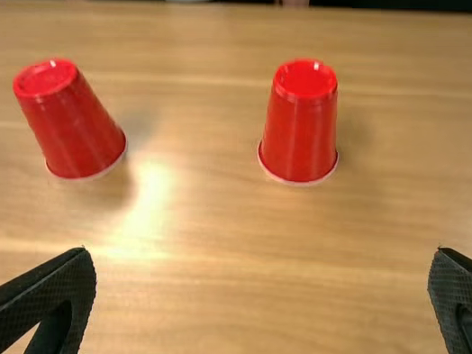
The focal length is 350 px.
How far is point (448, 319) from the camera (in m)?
0.085
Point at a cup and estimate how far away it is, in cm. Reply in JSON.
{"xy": [80, 140], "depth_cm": 37.5}
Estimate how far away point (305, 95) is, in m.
0.324
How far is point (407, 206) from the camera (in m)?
0.370
